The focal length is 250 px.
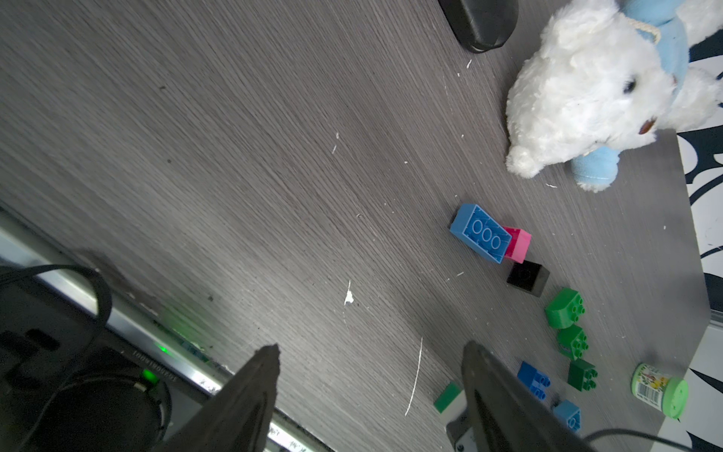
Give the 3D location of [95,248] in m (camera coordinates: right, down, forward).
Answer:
(-0.167, 0.018, 0.154)

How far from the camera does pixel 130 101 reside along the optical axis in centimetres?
15.5

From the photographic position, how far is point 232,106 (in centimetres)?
17.7

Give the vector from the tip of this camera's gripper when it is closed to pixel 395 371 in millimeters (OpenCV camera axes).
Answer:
(27, 93, 158)

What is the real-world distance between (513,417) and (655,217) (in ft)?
2.05

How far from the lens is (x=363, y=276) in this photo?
0.23 m

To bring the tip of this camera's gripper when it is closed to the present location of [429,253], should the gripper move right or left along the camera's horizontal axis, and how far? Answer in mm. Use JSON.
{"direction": "right", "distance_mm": 63}

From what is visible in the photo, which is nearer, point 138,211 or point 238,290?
point 138,211

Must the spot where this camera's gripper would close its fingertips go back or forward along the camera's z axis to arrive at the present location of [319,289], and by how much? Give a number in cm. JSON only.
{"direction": "forward", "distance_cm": 11.8}

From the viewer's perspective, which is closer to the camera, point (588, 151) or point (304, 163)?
point (304, 163)

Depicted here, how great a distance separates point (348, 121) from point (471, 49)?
0.467ft

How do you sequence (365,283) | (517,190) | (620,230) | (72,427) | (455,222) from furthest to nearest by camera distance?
(620,230) → (517,190) → (455,222) → (365,283) → (72,427)

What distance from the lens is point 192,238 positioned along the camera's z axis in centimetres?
17.4

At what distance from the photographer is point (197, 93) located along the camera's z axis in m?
0.17

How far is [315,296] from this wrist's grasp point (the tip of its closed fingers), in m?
0.13

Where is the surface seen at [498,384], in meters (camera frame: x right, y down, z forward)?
(0.035, 0.042, 0.068)

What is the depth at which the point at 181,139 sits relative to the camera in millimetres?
167

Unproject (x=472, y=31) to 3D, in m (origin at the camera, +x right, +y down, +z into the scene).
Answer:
(0.093, -0.157, 0.227)

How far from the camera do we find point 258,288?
0.20 m

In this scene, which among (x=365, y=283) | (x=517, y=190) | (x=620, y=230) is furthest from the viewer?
(x=620, y=230)

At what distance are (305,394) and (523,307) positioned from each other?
0.910 feet

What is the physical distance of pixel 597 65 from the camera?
19.5cm

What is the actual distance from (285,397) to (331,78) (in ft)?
0.81

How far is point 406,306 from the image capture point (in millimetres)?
251

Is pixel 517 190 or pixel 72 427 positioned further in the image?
pixel 517 190

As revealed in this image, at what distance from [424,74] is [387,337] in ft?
0.78

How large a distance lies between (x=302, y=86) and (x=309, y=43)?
1.22 inches
